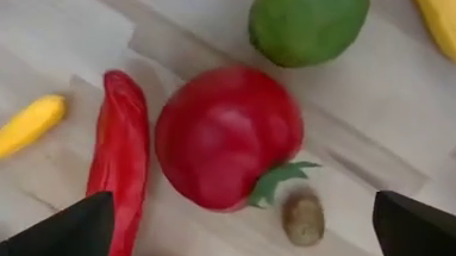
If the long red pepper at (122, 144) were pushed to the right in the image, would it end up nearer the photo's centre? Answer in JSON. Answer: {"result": "yes"}
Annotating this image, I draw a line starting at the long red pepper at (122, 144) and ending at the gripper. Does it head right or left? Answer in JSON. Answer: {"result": "right"}
